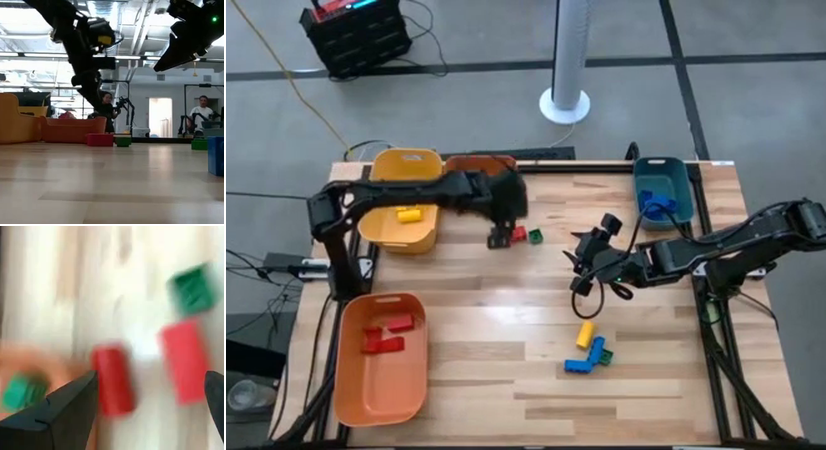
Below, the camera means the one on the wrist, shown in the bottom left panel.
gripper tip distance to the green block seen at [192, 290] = 10 centimeters.
